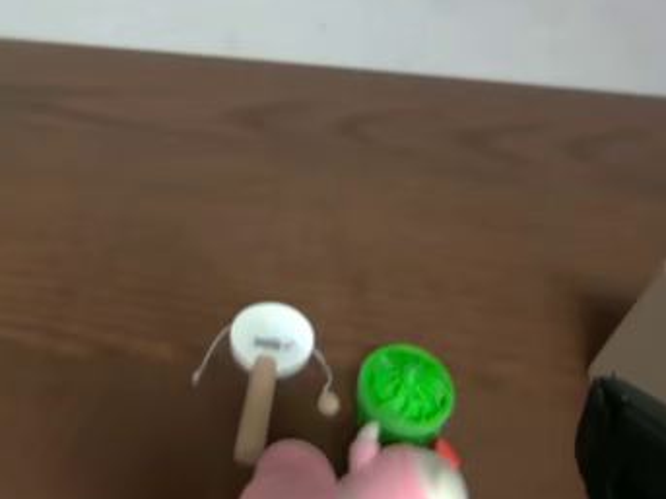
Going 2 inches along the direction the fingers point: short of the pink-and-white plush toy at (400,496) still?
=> Yes
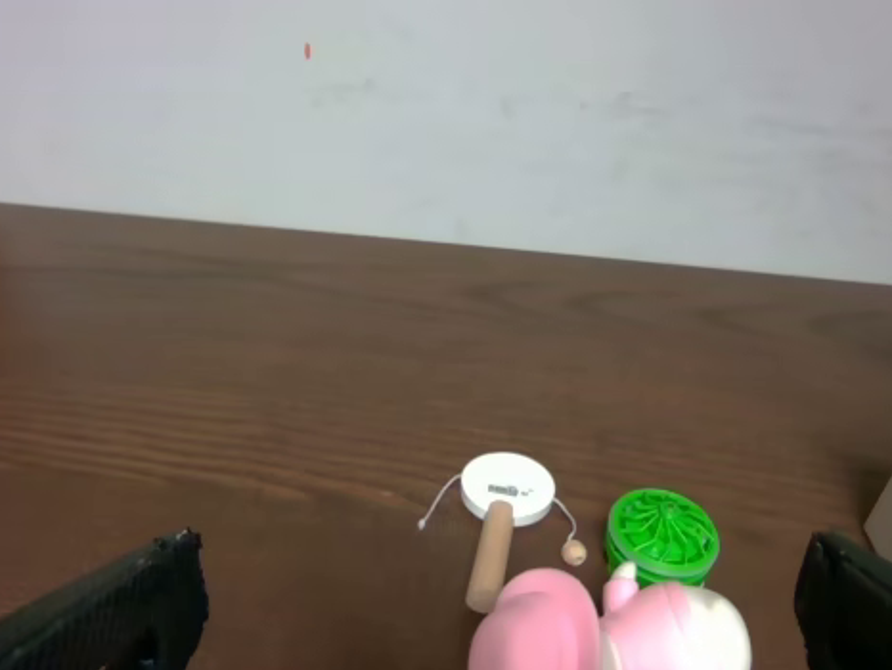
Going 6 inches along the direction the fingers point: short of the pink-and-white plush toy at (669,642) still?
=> No
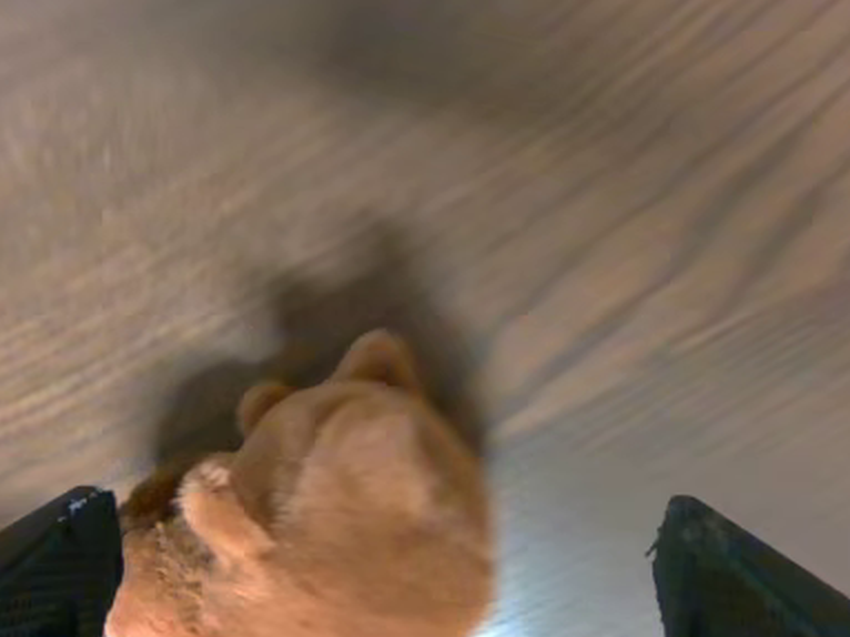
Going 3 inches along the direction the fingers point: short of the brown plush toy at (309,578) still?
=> No
